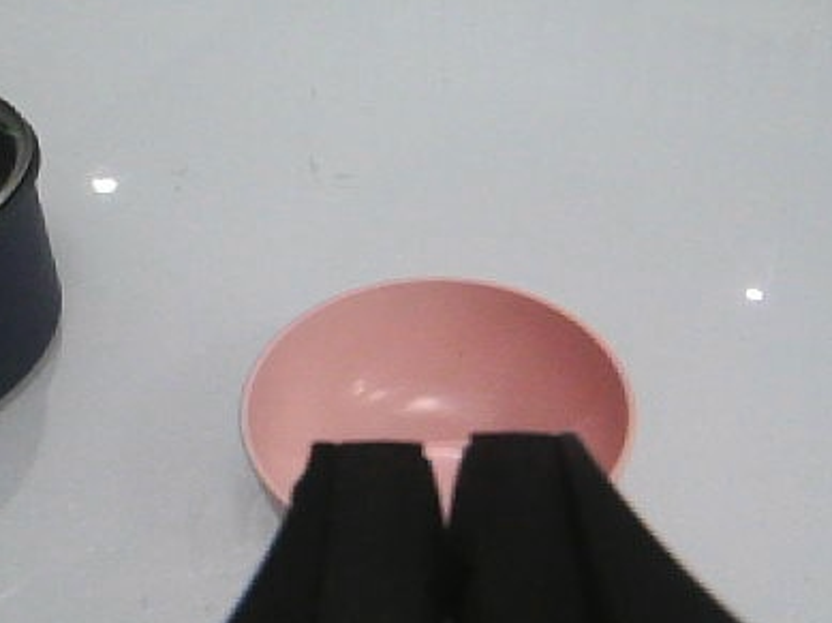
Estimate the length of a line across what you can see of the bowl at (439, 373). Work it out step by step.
Actual size ≈ 13.0 cm
Edges: (244, 396), (629, 396)
Size in pixels = 629 - 244 = 385 px
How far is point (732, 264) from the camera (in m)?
0.521
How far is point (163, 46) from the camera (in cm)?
73.6
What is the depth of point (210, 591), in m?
0.364
